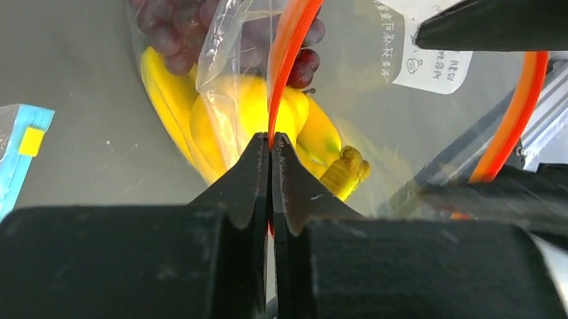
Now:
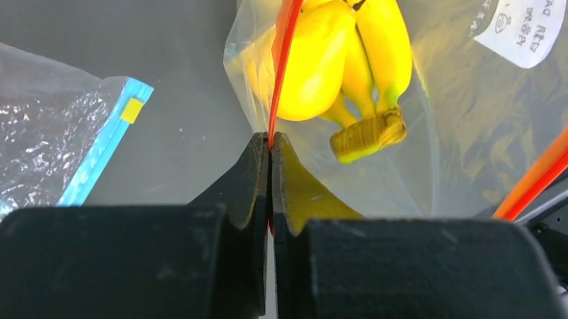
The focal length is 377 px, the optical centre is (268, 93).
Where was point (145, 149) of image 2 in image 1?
[70, 170]
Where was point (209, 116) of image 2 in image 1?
[135, 122]
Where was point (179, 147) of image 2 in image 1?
[108, 160]
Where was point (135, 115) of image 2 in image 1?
[36, 146]
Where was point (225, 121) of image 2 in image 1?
[154, 123]
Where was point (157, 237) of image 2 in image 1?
on the gripper
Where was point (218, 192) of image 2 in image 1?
on the gripper
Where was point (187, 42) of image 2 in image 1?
[94, 46]
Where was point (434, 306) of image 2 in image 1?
on the gripper
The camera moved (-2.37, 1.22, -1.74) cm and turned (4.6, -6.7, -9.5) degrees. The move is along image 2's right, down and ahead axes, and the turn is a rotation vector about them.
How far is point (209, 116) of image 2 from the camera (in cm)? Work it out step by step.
Match in image 1: (135, 122)
Lens distortion: small
Without the rotation = (135, 122) rotated by (-4.6, 6.7, 9.5) degrees = (177, 133)
Shift in x = 177 - 209 = -32 px
Pixels from centre = 177 - 268 = -91 px
Depth = (focal length × move right - pixels from centre × move ahead) / shift = (377 × (-2.37) - (-91) × (-1.74)) / (-32) = (-893.49 - 158.34) / (-32) = -1051.83 / (-32) = 32.9 cm
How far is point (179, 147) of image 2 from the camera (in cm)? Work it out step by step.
Match in image 1: (108, 160)
Lens distortion: small
Without the rotation = (108, 160) rotated by (-4.6, 6.7, 9.5) degrees = (145, 165)
Shift in x = 145 - 179 = -34 px
Pixels from centre = 145 - 268 = -123 px
Depth = (focal length × move right - pixels from centre × move ahead) / shift = (377 × (-2.37) - (-123) × (-1.74)) / (-34) = (-893.49 - 214.02) / (-34) = -1107.51 / (-34) = 32.6 cm
